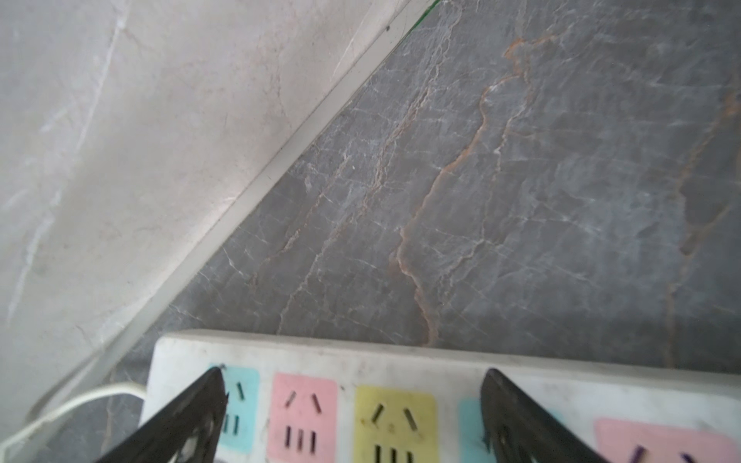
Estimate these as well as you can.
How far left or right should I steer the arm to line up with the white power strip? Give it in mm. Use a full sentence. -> Laterally, the white power strip lies away from the gripper tips by 14mm to the left.
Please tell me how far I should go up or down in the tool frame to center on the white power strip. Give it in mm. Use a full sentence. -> To line the gripper up with the white power strip in its own frame, it must move 29mm down.
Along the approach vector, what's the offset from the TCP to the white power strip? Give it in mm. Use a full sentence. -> To be level with the white power strip, the gripper must still advance 11mm.
